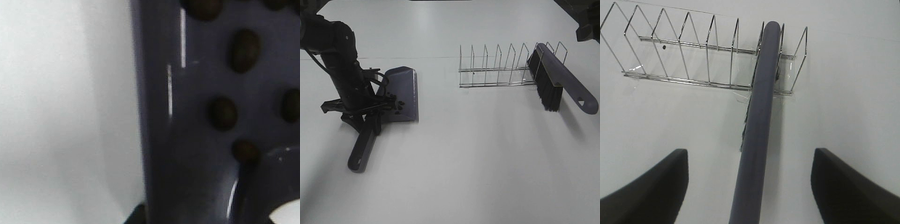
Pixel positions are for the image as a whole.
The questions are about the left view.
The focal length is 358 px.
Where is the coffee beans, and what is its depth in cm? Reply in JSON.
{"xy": [244, 48], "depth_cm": 9.9}
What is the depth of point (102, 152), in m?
0.124
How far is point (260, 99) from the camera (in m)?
0.109
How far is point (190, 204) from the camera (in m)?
0.123
